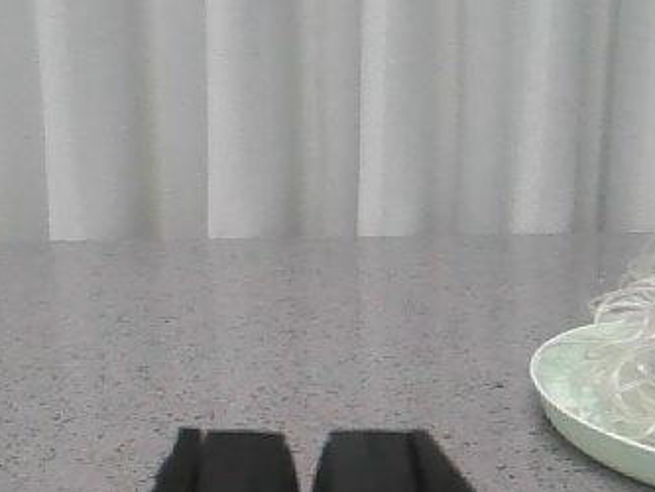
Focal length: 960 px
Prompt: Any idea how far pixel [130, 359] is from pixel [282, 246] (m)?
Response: About 0.274 m

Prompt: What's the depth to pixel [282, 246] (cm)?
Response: About 77.9 cm

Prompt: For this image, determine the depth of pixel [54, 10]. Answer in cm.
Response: About 76.0 cm

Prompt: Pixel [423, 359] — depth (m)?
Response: About 0.515 m

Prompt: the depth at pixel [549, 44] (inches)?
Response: About 30.5 in

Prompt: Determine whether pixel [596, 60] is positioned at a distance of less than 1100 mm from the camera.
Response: Yes

